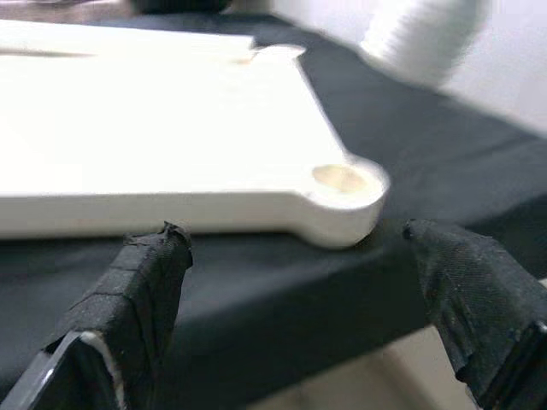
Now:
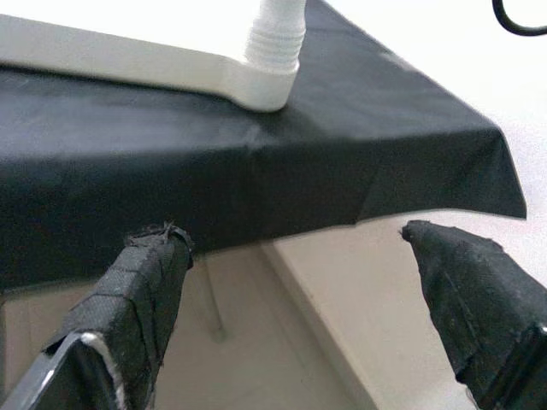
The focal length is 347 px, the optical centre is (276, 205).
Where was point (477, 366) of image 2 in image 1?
on the gripper
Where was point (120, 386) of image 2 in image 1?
on the gripper
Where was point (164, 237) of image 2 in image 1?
on the gripper
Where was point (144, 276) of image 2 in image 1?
on the gripper
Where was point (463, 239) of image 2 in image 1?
on the gripper
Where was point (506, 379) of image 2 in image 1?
on the gripper
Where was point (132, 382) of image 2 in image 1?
on the gripper
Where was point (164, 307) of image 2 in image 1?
on the gripper
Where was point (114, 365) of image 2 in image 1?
on the gripper
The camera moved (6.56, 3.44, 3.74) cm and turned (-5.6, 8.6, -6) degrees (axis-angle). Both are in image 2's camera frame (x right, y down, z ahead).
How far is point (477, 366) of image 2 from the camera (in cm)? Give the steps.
In image 1: it moves with the camera, so can't triangulate
Estimated depth ≈ 7.0 cm
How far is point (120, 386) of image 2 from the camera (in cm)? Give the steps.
In image 1: it moves with the camera, so can't triangulate
Estimated depth ≈ 6.6 cm
